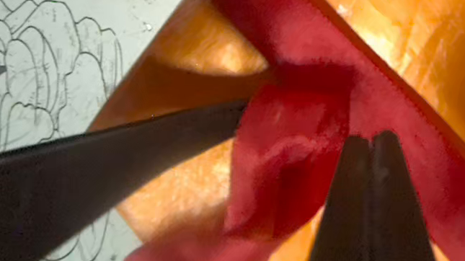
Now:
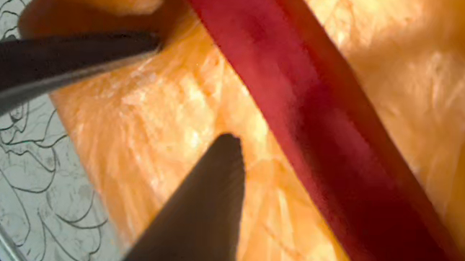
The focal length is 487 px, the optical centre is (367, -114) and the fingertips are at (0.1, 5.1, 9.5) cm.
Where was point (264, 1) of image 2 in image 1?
[350, 62]
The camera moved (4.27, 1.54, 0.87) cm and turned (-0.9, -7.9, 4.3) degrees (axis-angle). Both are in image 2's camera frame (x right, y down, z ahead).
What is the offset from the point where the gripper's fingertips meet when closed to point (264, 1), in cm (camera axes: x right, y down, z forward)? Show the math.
Same point in image 1: (350, 62)
Lens distortion: small
With the camera's turn undone = (350, 62) rotated by (0.9, 7.9, -4.3) degrees = (430, 53)
Parallax in x = 430 - 264 = 166 px
Pixels from centre = 430 - 367 = 63 px
Depth = (focal length * move right - pixels from centre * move ahead) / parallax = (487 * 4.27 - 63 * 0.87) / 166 = (2079.49 - 54.81) / 166 = 2024.68 / 166 = 12.2 cm
Right of the camera: about -2.6 cm
Down from the camera: about 2.7 cm
From the fingertips = (right, down, depth) - fingertips = (-2.6, 2.7, 12.2) - (0.1, 5.1, 9.5) = (-2.7, -2.4, 2.7) cm
Between the fingers? no
